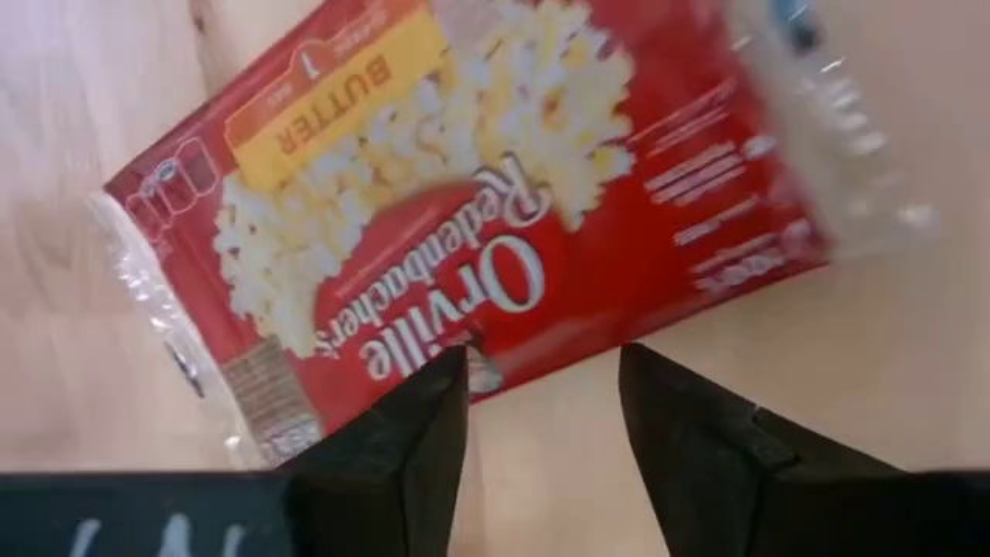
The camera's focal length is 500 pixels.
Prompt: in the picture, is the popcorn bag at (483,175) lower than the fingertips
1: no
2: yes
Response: 1: no

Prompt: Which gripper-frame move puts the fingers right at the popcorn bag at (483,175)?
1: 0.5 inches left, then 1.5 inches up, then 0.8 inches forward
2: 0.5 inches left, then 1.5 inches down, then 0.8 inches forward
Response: 1: 0.5 inches left, then 1.5 inches up, then 0.8 inches forward

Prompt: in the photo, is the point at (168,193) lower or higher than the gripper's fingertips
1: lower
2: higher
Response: 2: higher

